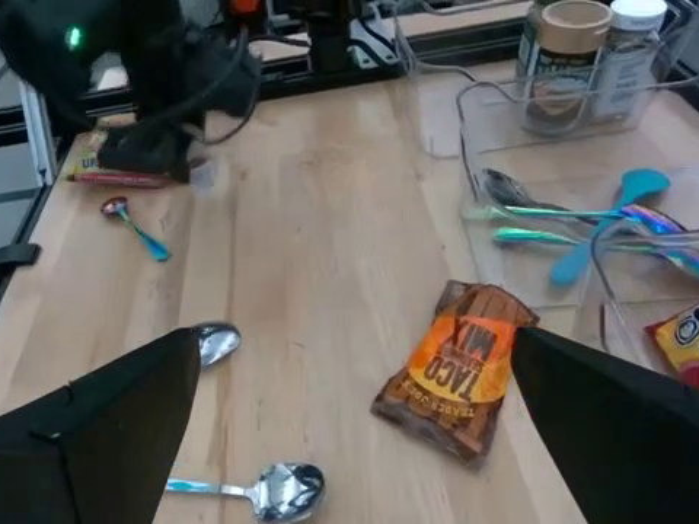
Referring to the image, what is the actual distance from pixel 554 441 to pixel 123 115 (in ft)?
1.956

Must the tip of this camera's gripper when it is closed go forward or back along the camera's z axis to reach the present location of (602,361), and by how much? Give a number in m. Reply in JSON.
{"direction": "back", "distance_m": 0.022}

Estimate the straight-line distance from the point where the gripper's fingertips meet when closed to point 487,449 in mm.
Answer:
234

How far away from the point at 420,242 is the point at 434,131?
0.170m

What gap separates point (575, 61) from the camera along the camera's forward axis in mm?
450

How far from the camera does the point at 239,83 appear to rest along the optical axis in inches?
14.79

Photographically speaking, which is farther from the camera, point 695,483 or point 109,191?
point 109,191

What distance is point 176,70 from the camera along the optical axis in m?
0.361

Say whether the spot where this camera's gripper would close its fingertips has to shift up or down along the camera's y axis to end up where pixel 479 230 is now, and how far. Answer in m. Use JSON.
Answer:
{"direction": "up", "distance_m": 0.047}

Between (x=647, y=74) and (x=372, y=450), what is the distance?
0.439 metres

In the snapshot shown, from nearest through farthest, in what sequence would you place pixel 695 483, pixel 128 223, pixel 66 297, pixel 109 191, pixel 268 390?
pixel 695 483 → pixel 268 390 → pixel 66 297 → pixel 128 223 → pixel 109 191

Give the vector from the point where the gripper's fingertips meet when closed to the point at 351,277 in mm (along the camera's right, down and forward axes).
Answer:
(0, -6, 299)

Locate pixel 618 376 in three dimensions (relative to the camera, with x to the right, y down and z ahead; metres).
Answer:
(0.044, 0.019, 0.081)

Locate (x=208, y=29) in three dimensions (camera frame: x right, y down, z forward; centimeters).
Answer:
(-12.7, -20.9, 41.2)

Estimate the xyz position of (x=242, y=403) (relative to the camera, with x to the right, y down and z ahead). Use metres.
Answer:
(-0.079, 0.104, 0.338)

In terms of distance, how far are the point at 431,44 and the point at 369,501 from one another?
0.572 metres

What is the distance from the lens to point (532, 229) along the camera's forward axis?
421mm

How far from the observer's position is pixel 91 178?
19.96 inches

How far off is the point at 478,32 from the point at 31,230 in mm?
610

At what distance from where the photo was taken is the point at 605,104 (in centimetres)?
48.3

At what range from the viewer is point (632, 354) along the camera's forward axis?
13.46 inches

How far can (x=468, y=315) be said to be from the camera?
1.131 feet

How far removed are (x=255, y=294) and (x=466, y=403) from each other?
19.3cm

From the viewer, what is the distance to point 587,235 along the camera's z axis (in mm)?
412

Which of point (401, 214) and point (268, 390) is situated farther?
point (401, 214)

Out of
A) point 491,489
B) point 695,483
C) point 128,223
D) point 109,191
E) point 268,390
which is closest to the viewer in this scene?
point 695,483
